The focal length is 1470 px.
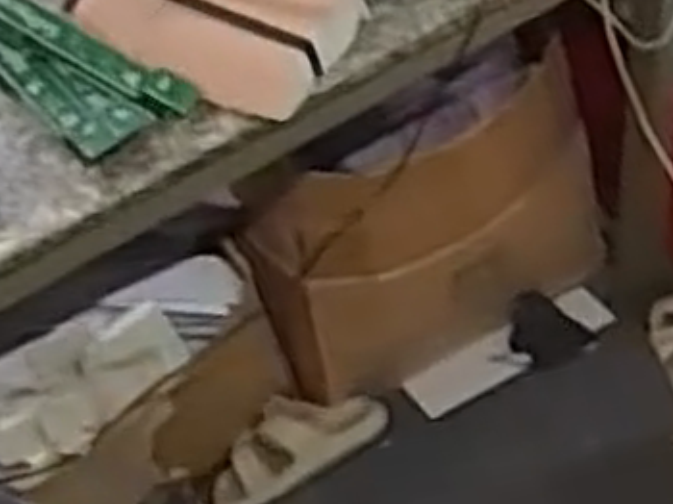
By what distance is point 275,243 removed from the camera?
189.7 cm

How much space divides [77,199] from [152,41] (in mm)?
197

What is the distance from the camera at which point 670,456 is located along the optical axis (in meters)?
2.05

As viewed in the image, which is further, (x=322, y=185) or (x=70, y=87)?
(x=322, y=185)

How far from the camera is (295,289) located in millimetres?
1885

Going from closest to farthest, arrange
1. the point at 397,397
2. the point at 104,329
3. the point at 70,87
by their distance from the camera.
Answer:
the point at 70,87 → the point at 104,329 → the point at 397,397

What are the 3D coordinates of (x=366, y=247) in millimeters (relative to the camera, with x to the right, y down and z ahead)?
(38, -6, 1872)

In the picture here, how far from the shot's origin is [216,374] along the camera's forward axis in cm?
199.0

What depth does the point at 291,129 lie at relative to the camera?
58.28 inches

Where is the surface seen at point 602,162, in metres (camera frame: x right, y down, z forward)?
(0.365, -0.123, 2.007)

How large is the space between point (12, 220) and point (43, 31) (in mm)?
216

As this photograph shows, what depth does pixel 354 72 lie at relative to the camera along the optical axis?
1494mm

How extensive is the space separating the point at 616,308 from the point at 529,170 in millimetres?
325

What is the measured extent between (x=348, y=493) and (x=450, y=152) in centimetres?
59.7

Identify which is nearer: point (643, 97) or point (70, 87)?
point (70, 87)

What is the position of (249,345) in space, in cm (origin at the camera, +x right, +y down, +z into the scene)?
(-11.5, 12.4, 196.1)

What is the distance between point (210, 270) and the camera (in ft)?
6.36

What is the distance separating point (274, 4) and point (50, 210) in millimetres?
302

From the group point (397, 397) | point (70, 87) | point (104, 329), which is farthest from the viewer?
point (397, 397)

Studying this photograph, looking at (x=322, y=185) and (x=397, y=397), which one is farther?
(x=397, y=397)

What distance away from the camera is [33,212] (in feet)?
4.67

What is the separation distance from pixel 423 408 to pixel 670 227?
0.44 metres

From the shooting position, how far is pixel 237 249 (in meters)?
1.94
